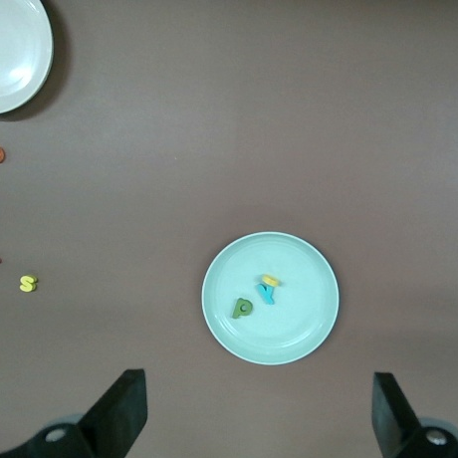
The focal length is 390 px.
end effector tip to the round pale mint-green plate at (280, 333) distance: 17 in
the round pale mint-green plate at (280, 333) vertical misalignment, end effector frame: 5 in down
